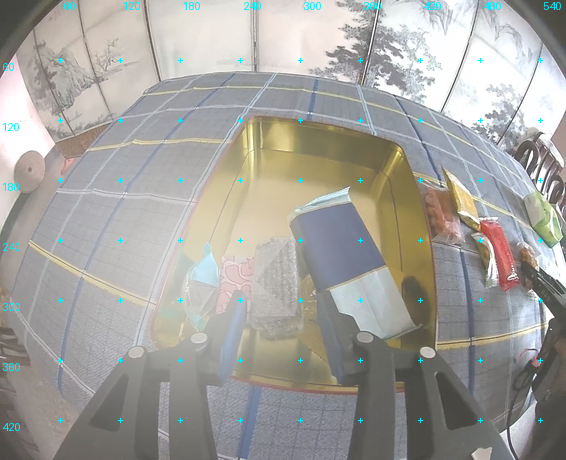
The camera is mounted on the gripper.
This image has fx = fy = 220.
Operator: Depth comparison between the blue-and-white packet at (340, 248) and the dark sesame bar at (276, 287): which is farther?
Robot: blue-and-white packet
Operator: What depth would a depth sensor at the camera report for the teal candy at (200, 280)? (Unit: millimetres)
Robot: 131
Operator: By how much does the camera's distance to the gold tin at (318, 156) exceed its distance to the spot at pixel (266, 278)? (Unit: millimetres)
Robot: 115
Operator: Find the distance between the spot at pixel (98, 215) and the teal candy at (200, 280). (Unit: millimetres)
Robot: 196
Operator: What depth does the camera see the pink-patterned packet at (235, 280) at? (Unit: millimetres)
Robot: 143
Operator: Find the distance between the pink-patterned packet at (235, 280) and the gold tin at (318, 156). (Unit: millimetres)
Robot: 179
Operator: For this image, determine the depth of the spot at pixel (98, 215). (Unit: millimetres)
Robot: 198
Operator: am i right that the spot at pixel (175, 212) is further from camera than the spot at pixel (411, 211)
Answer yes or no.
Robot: Yes.
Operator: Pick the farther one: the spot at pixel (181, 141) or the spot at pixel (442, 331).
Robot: spot at pixel (181, 141)
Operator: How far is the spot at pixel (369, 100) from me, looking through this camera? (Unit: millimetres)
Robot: 371
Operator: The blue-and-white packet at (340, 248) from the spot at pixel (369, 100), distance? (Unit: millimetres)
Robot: 408
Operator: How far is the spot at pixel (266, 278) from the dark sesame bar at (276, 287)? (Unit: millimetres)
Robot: 9
